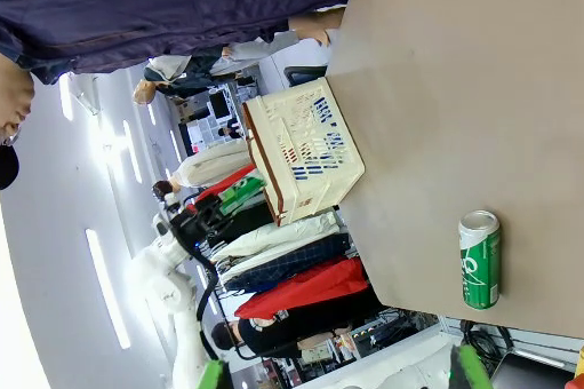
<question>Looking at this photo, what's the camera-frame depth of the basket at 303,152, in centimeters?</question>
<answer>Around 88.0 centimeters.</answer>
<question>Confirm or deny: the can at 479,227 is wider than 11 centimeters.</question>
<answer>No.</answer>
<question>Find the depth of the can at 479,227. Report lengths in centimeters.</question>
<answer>It's about 51.6 centimeters away.</answer>
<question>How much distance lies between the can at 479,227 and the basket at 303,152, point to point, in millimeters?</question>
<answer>Approximately 485 millimeters.</answer>
